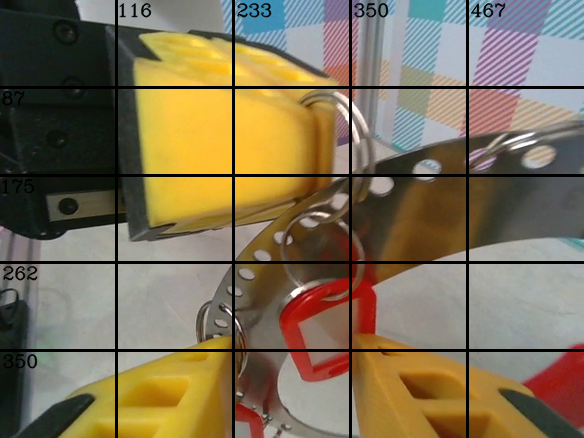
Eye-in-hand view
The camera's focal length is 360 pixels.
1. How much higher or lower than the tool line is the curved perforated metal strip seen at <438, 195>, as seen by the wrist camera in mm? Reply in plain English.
For the arm to point straight at the curved perforated metal strip seen at <438, 195>, its up/down shift in the gripper's own frame is 47 mm up.
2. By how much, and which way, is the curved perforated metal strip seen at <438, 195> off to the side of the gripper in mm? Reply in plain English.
To be in line with the curved perforated metal strip seen at <438, 195>, the fingertips should slide 27 mm to the right.
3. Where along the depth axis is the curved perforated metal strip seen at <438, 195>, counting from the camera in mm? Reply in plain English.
The z-distance from the camera to the curved perforated metal strip seen at <438, 195> is 67 mm.
